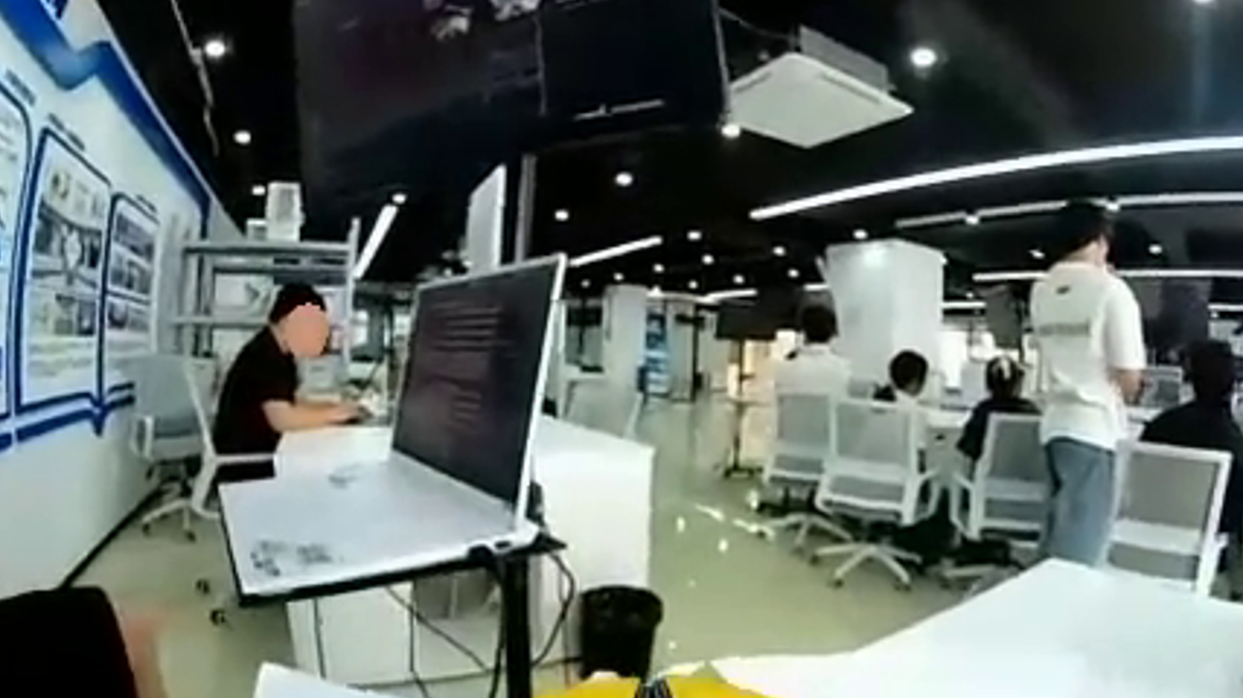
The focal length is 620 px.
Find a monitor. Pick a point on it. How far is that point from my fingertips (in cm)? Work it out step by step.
Where the fingertips would meet: pixel (698, 650), depth ≈ 12.8 cm
Monitor: pixel (467, 408), depth ≈ 61.2 cm
Ahead = object depth − fingertip depth = 61.2 − 12.8 = 48.4 cm
Right of the fingertips ≈ -19.6 cm
Down from the fingertips ≈ -4.7 cm
Straight-line distance = √(ahead² + right² + down²) = √(48.4² + (-19.6)² + (-4.7)²) = 52.4 cm
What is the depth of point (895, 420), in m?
2.745
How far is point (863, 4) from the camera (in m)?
2.413
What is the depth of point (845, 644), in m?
2.293
